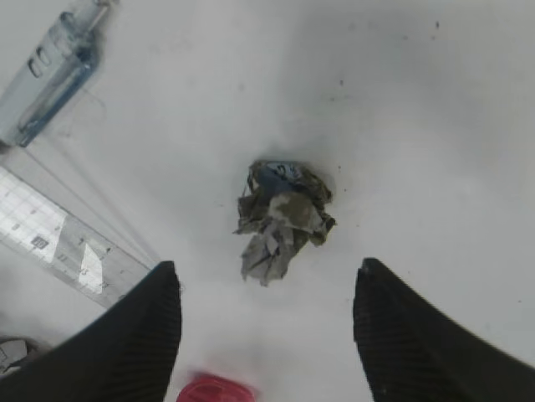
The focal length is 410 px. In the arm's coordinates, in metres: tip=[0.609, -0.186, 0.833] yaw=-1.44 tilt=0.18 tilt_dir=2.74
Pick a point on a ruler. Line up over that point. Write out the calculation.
Ruler: pixel (39, 230)
Spot straight below the gripper: (266, 255)
Offset right in the picture ≈ -0.089 m
Offset up in the picture ≈ -0.015 m, after correcting for the viewing angle (in raw pixels, the point is above the landing spot)
Picture right, in the arm's axes = (cos(yaw), sin(yaw)) = (cos(-1.44), sin(-1.44)) = (0.130, -0.991)
Picture up, in the arm's axes = (-sin(yaw), cos(yaw)) = (0.991, 0.130)
Move = offset right · picture right + offset up · picture up = -0.089 · (0.130, -0.991) + (-0.015) · (0.991, 0.130) = (-0.026, 0.086) m
Target = tip + move = (0.609, -0.186) + (-0.026, 0.086) = (0.583, -0.100) m
Length of the move = √((-0.026)² + 0.086²) = 0.090 m
Lined up before the move (within 0.02 m)? 0.090 ≥ 0.02, so no
